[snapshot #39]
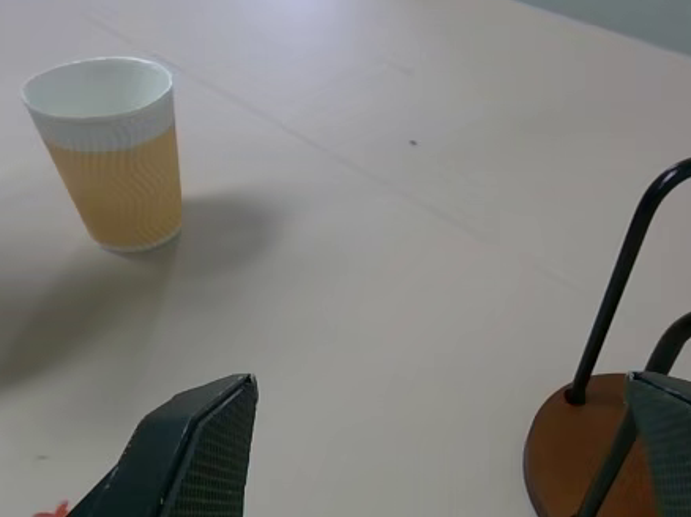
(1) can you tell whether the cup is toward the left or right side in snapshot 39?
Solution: Left.
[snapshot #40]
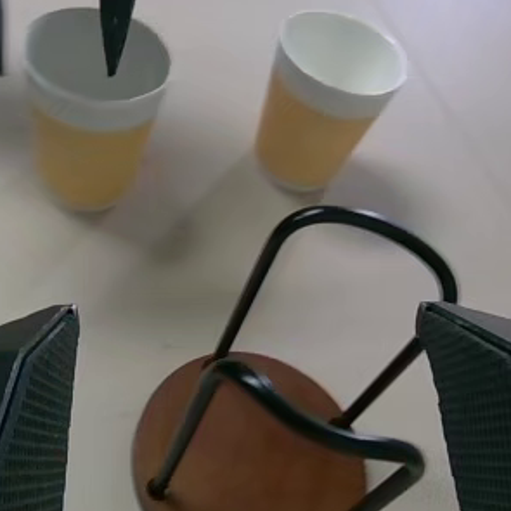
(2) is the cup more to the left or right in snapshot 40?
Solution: Left.
